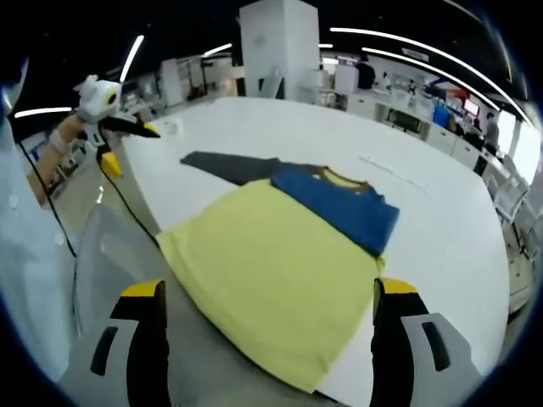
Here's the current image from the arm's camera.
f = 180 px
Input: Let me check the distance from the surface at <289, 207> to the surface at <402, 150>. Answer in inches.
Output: Around 24.7 in.
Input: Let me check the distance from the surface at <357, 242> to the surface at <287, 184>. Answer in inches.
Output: Around 8.3 in.
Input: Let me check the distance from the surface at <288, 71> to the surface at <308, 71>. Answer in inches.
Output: Around 19.8 in.
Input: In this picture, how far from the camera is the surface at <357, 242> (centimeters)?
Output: Around 29.0 cm.
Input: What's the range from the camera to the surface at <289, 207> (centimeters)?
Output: Around 37.0 cm.
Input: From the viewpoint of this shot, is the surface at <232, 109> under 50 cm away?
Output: No.
